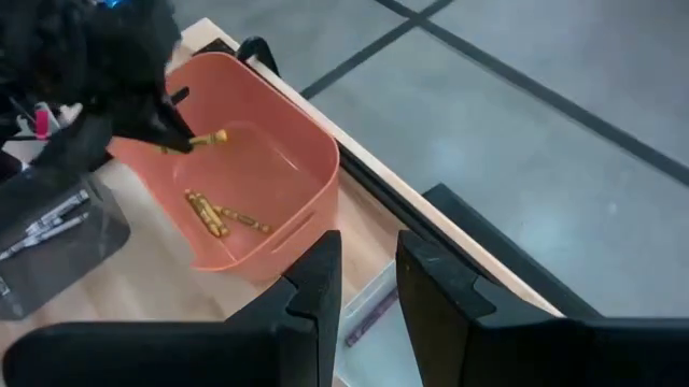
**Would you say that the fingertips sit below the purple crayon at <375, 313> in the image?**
no

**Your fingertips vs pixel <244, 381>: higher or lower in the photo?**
higher

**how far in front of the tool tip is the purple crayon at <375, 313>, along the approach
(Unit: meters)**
about 0.208 meters

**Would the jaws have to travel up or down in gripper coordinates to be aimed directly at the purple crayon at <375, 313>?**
down

